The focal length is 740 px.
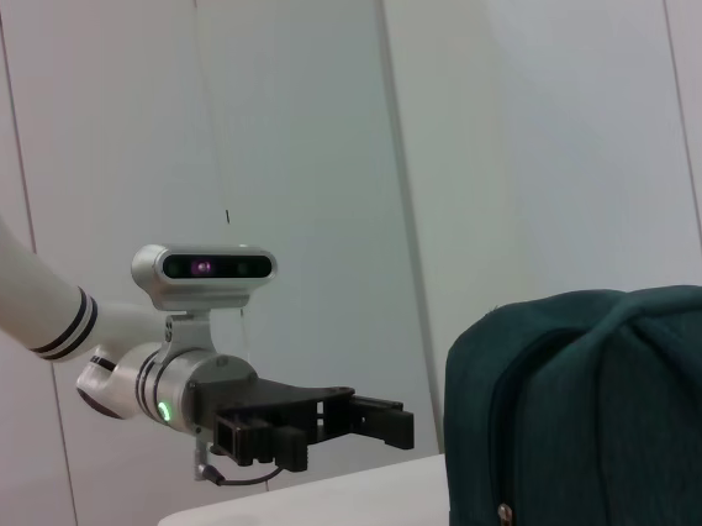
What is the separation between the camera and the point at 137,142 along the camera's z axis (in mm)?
1450

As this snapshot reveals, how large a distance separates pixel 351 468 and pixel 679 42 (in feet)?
3.444

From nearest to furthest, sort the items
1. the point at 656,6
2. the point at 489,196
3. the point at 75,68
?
the point at 656,6
the point at 489,196
the point at 75,68

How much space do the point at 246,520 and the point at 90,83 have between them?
99.4cm

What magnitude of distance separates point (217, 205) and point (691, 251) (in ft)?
3.096

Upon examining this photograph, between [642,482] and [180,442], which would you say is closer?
[642,482]

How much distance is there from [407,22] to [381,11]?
13.6 centimetres

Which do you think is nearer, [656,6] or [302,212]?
[656,6]

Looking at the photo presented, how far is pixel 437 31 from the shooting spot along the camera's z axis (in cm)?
124.9

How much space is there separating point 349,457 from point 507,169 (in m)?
0.709

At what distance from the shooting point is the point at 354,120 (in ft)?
4.874

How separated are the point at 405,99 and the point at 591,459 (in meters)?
1.208

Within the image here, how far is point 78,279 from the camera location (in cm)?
144.9

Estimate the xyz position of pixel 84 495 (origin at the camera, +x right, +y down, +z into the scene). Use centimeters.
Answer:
(-51.3, 44.9, 147.8)

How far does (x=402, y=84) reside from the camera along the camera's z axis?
1.439 meters

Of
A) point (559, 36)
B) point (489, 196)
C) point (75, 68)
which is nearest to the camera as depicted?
point (559, 36)

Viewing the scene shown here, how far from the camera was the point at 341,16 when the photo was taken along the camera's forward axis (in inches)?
58.32

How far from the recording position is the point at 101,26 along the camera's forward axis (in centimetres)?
143.8

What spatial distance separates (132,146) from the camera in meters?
1.449

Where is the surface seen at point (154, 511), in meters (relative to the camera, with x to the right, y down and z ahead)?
(-0.382, 0.486, 1.491)

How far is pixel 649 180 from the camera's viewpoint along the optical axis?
79.1 cm

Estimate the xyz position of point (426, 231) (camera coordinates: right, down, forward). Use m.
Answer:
(0.145, -0.061, 1.430)
